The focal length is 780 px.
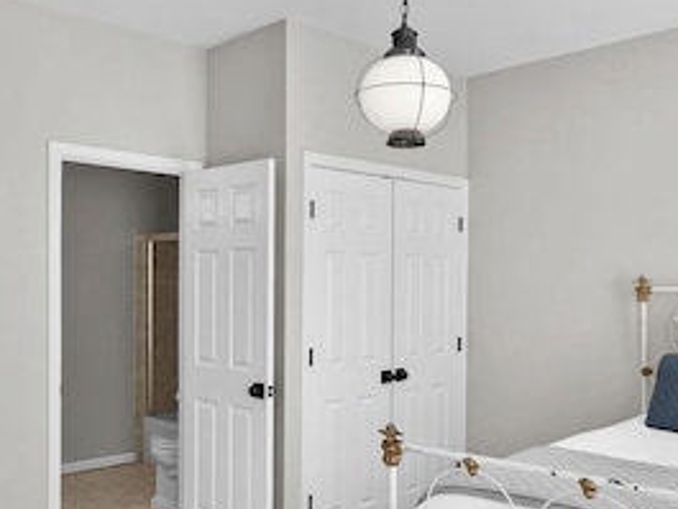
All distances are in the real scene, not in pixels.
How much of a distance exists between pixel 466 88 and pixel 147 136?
6.57ft

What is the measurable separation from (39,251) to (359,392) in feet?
5.73

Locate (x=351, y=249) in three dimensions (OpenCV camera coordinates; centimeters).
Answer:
(8, -2, 415)

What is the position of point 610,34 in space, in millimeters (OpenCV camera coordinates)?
(1424, -1142, 4038)

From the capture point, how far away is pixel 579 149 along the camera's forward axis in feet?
14.1

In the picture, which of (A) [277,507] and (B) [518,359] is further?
(B) [518,359]

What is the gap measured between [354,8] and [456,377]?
227 centimetres

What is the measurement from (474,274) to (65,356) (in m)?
3.16

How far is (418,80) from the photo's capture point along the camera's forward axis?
2.33m

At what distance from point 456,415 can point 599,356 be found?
3.38ft

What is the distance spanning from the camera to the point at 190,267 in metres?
4.29

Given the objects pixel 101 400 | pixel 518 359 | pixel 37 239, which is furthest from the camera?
pixel 101 400

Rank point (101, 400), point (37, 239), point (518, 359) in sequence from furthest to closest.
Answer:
point (101, 400) → point (518, 359) → point (37, 239)

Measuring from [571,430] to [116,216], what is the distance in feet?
12.6

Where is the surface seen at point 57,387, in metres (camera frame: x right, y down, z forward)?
(-1.36, 0.66, 3.86)

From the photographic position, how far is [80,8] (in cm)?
386

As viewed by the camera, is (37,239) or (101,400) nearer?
(37,239)

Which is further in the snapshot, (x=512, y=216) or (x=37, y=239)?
(x=512, y=216)

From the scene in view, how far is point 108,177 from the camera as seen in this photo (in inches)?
241

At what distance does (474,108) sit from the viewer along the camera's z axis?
4.87 m

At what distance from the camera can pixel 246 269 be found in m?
3.91

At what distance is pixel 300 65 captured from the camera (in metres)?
3.95

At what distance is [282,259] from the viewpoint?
152 inches
